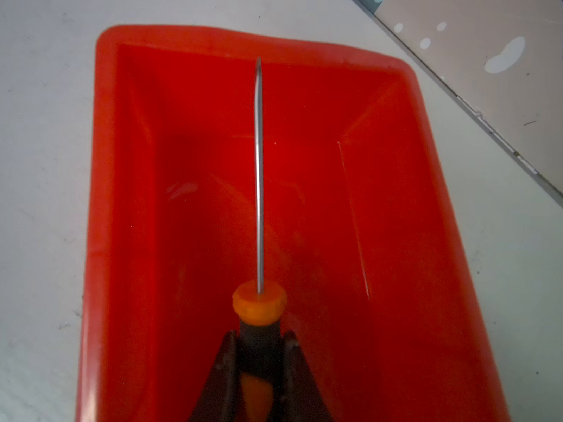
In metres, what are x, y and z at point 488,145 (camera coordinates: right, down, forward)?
(0.179, -0.054, 0.224)

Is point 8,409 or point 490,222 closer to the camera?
point 8,409

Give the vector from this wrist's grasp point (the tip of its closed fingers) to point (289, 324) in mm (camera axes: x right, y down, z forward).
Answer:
(14, 9, 36)

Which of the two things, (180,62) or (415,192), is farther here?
(415,192)

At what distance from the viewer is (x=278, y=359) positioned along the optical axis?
0.279ft

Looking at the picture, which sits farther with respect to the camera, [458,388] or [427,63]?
[427,63]

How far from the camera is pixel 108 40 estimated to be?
0.073m

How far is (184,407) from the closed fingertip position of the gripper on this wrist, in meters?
0.050

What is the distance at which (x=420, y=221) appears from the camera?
4.34 inches

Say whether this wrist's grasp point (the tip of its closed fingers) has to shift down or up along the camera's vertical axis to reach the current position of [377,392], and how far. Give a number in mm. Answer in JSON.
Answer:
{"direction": "down", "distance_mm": 44}

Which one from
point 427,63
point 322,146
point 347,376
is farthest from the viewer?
point 427,63

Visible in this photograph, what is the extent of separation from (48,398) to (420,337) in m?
0.164

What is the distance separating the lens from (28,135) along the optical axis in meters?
0.109

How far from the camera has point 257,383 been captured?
8.2 centimetres

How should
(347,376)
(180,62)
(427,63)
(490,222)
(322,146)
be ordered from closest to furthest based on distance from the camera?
(180,62) → (347,376) → (322,146) → (490,222) → (427,63)

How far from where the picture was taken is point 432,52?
243 millimetres

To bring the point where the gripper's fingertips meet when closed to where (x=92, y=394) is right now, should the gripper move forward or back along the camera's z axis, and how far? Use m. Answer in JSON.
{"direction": "back", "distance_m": 0.039}

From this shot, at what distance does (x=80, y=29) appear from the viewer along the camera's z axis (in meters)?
0.128

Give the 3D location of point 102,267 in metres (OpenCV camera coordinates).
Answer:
(-0.050, 0.015, 0.062)

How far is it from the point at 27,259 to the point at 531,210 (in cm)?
35.3

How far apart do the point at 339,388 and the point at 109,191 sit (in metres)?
0.143

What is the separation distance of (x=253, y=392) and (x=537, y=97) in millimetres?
317

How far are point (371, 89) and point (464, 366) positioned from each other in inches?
4.59

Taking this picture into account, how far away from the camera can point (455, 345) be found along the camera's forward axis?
0.099 metres

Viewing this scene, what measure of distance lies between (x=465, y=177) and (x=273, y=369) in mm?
207

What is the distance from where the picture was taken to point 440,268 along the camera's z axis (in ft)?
0.339

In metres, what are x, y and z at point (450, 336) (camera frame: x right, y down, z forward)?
(0.066, 0.046, 0.101)
